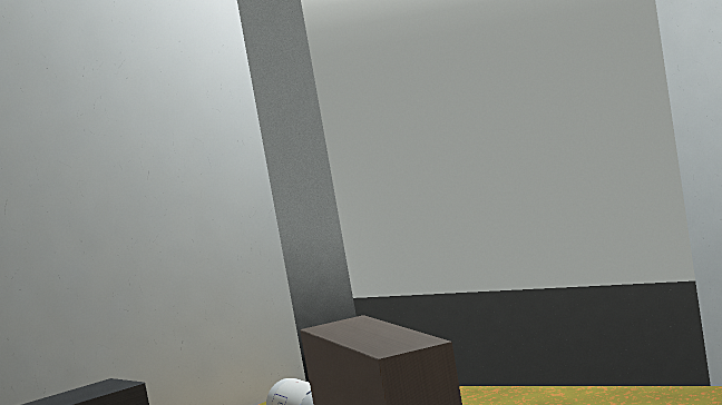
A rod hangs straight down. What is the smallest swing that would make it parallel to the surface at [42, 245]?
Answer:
~0 degrees
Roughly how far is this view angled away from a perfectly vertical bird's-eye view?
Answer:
~85 degrees
